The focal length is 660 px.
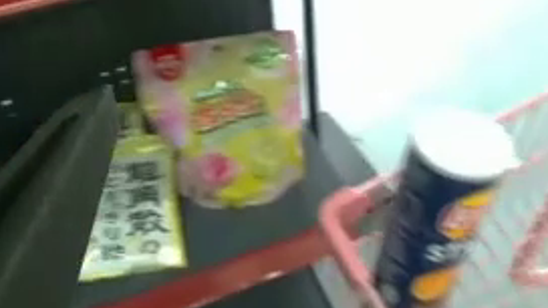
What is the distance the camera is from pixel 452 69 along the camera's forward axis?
171.5 centimetres

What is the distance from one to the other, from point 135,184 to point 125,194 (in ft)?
0.058

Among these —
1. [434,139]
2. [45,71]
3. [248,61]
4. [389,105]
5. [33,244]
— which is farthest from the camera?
[389,105]

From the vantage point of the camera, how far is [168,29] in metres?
0.864

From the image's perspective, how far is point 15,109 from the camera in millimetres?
867

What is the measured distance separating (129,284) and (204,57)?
0.851 feet

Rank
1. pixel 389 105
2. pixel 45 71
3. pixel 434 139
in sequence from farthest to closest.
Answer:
1. pixel 389 105
2. pixel 45 71
3. pixel 434 139

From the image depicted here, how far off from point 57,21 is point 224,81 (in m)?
0.245

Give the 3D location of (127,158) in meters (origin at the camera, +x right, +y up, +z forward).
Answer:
(-0.175, -0.005, 0.815)

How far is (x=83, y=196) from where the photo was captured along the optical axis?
0.109 meters

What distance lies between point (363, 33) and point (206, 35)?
1.021 metres

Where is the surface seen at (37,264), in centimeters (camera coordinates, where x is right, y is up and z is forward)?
(-3.2, -1.5, 9.1)

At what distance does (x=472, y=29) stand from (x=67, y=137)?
184.4 cm

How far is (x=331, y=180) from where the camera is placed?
0.807m

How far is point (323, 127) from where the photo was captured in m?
1.488

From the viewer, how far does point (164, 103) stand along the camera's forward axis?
0.704 meters

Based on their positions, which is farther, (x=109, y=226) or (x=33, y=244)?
(x=109, y=226)

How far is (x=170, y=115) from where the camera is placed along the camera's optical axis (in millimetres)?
711

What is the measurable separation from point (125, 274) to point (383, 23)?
1.320 meters

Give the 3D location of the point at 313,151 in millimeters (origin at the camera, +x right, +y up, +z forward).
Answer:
(52, 2, 841)

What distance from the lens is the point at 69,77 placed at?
86.2 centimetres

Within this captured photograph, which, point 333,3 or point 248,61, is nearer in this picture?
point 248,61
